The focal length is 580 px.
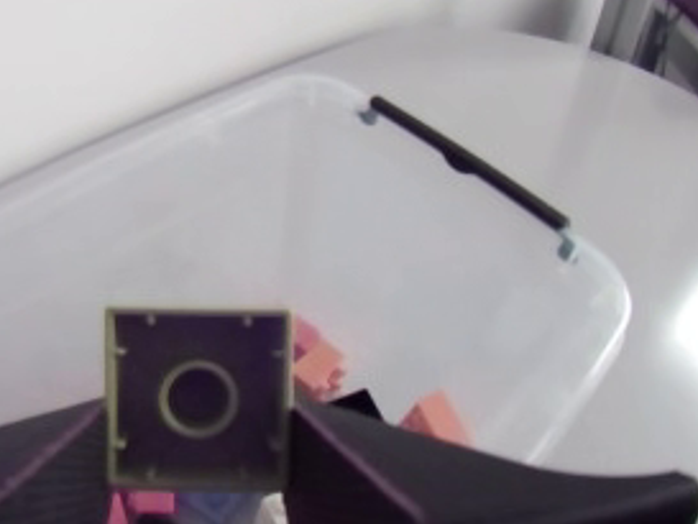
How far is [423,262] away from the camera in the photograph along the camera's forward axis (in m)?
0.281

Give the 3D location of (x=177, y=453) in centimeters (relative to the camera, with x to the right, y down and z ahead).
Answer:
(-2.7, 3.2, 9.0)

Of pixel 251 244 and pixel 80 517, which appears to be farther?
pixel 251 244

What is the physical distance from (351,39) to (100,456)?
71.0 cm

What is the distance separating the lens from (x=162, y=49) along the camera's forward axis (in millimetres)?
504

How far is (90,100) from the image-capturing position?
18.74 inches

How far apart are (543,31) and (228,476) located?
131.9cm

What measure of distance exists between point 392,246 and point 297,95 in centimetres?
8.7

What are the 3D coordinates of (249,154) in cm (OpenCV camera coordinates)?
(-4.6, -5.0, 26.6)

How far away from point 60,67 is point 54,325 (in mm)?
307

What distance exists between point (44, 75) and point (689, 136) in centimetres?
78.0

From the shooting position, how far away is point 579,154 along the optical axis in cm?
59.9

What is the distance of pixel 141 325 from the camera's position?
0.089m

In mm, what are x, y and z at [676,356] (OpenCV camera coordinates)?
(280, 76, 428)

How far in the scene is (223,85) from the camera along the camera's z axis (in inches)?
23.39

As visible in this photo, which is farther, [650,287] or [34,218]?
[650,287]

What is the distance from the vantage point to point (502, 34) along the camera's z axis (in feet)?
2.577

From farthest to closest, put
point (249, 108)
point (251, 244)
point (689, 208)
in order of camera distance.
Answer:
point (689, 208) → point (251, 244) → point (249, 108)

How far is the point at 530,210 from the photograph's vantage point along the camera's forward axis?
8.95 inches

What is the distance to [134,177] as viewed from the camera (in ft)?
0.721

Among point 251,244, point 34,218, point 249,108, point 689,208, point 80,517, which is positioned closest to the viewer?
point 80,517

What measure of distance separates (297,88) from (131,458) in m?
0.215
